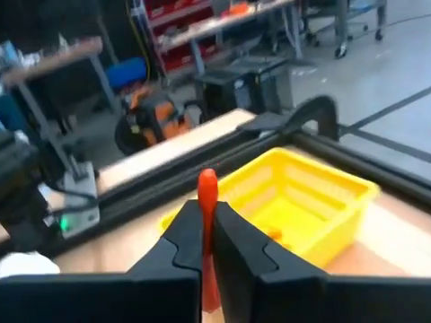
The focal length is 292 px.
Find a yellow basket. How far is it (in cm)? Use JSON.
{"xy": [303, 199], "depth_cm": 29.6}
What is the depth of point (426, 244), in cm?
23.1
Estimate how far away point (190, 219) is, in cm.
8.7
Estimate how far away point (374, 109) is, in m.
2.05
